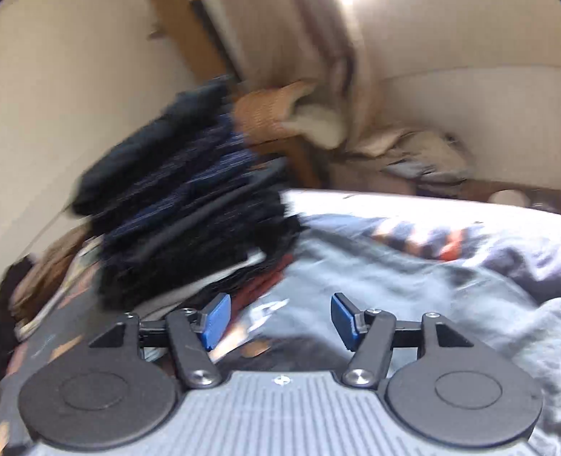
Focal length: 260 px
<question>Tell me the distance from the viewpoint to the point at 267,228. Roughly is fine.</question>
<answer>0.38 m</answer>
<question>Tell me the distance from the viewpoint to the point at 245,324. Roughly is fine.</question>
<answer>0.30 m</answer>
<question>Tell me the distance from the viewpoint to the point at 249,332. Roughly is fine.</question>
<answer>0.29 m</answer>
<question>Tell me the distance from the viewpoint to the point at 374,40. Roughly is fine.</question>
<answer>0.66 m</answer>
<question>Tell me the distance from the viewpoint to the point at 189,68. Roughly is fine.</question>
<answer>1.50 m</answer>
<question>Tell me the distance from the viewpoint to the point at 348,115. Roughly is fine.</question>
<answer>0.89 m</answer>
